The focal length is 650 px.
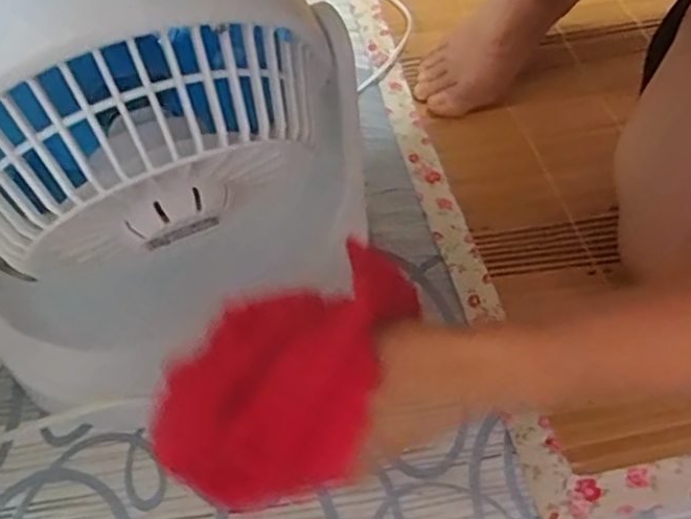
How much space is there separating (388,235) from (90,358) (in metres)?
0.228

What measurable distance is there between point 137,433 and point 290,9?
0.880 ft

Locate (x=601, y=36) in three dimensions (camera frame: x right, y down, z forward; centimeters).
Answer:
(25.1, -21.8, 64.0)

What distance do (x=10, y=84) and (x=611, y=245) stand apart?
40.6 centimetres

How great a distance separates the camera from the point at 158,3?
0.258m

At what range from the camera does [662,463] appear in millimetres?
377

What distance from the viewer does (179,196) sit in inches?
12.12

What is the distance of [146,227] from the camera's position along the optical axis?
0.312 meters

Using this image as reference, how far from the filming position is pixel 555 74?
0.607 m

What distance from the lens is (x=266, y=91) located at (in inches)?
11.30

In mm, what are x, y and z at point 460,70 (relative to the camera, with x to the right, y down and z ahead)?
(105, -171, 593)

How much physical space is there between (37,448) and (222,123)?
0.832 feet

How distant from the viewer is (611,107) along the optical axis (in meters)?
0.580

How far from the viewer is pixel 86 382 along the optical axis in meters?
0.404

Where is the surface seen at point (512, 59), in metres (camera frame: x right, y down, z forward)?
(0.147, -0.175, 0.573)

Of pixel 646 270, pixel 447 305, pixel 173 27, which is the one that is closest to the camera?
pixel 173 27

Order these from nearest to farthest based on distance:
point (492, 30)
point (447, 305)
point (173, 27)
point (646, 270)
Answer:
point (173, 27), point (646, 270), point (447, 305), point (492, 30)

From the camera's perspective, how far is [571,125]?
1.896ft

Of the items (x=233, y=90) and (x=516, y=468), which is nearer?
(x=233, y=90)

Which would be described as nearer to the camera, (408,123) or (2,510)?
(2,510)

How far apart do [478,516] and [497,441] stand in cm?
4.9

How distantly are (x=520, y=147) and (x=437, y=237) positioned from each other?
0.123 m

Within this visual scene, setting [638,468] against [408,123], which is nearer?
[638,468]
